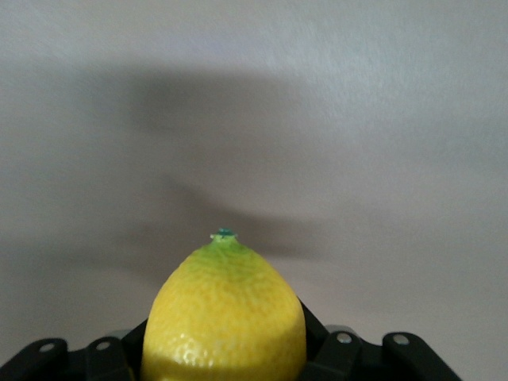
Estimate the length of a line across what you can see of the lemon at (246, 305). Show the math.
Actual span ≈ 5.1 cm
Endpoints: (152, 305), (300, 305)
Span in pixels = 300 - 152 = 148 px
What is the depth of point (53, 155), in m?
0.199
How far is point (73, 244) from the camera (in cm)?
22.0
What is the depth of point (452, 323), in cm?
22.9
